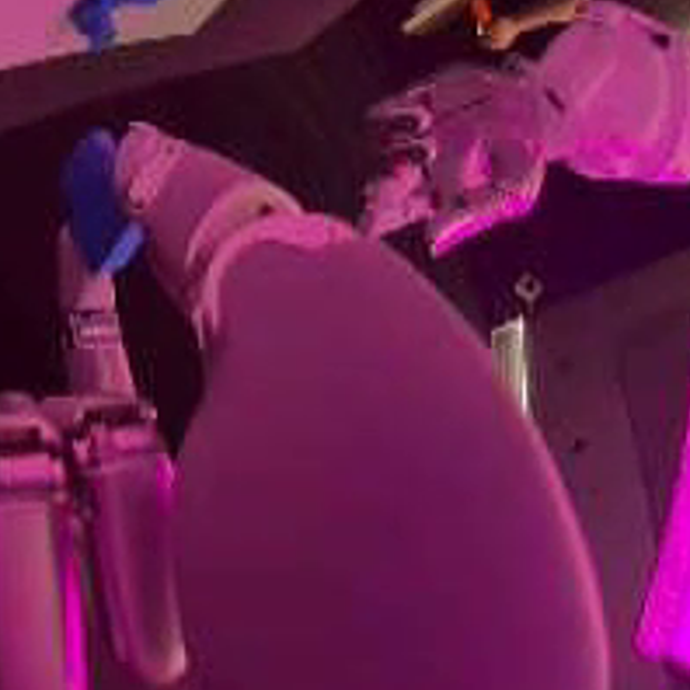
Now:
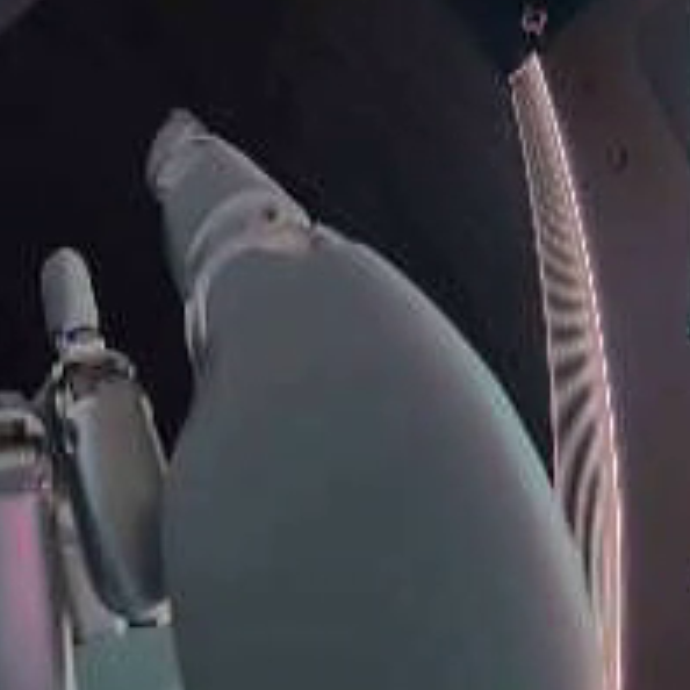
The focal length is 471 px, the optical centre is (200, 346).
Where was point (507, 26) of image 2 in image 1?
[502, 286]
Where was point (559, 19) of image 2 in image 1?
[551, 295]
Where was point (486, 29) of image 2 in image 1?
[484, 281]
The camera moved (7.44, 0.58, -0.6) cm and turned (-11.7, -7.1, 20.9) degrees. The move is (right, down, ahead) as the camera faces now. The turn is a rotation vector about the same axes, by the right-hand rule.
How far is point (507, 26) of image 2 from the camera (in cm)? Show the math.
Match in image 1: (502, 286)
Lens distortion: too large to triangulate
Depth ~ 205.3 cm
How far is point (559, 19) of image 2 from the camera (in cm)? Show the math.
Match in image 1: (551, 295)
Lens distortion: too large to triangulate
Depth ~ 192.6 cm
